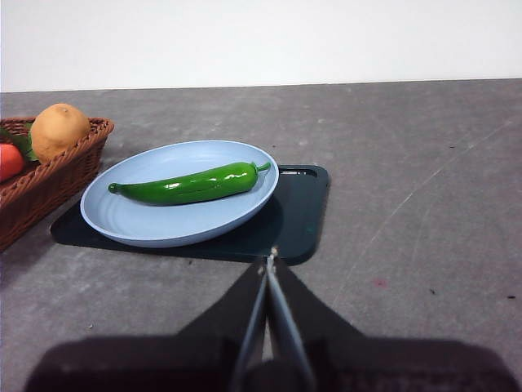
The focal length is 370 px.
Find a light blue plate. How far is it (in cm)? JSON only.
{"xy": [139, 224], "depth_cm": 36.1}
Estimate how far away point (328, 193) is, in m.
0.395
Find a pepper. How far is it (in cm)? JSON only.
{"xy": [189, 184], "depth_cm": 37.1}
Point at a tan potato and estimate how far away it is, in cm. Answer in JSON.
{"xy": [57, 130], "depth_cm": 40.3}
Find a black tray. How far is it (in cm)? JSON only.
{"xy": [302, 221], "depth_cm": 35.0}
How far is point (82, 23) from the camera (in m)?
0.734
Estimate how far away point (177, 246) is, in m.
0.315
